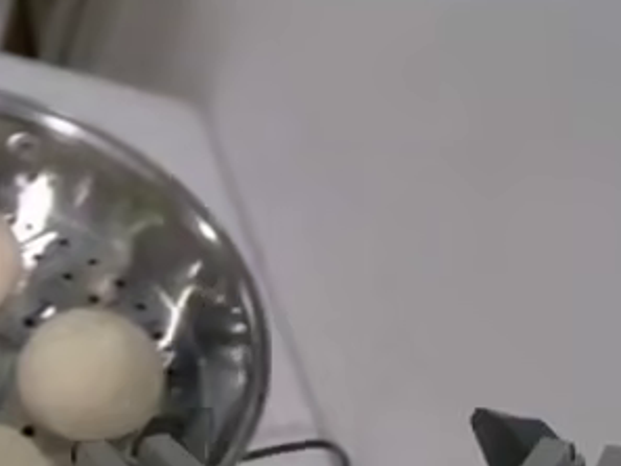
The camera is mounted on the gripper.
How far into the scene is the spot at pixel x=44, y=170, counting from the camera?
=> 45.0 centimetres
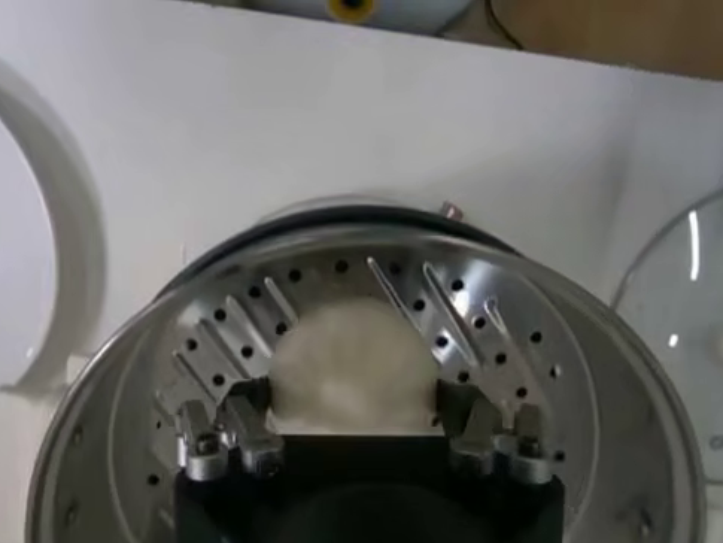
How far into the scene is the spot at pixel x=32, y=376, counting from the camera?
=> 40.0 centimetres
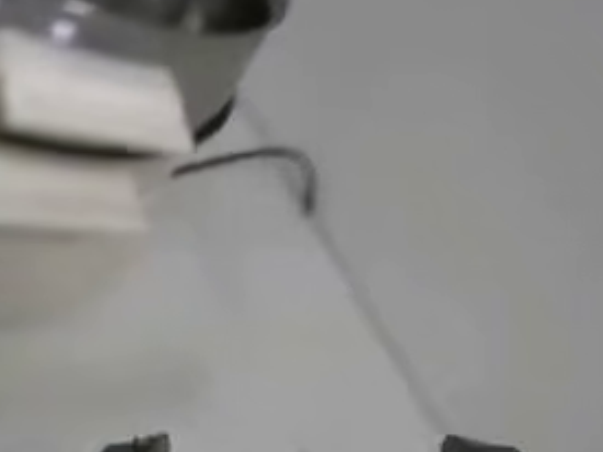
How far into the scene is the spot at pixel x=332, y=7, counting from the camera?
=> 73.0 centimetres
